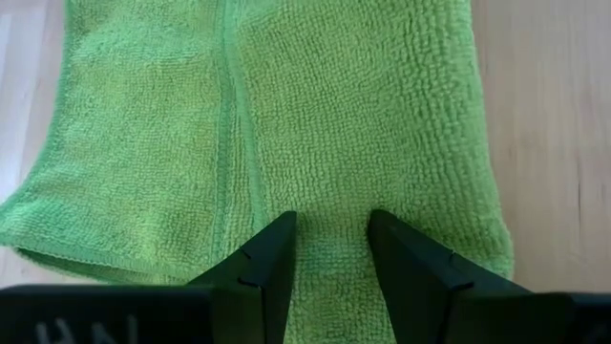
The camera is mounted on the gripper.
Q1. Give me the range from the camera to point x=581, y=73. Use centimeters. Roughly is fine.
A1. Its depth is about 8 cm.

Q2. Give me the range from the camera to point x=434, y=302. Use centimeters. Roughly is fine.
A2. Its depth is about 7 cm.

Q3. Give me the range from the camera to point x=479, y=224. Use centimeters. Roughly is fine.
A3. Its depth is about 8 cm.

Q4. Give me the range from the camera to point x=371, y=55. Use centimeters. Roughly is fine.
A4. Its depth is about 9 cm.

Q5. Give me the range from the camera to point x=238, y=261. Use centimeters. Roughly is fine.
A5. Its depth is about 7 cm.

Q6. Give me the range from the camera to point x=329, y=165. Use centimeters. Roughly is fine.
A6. Its depth is about 10 cm.

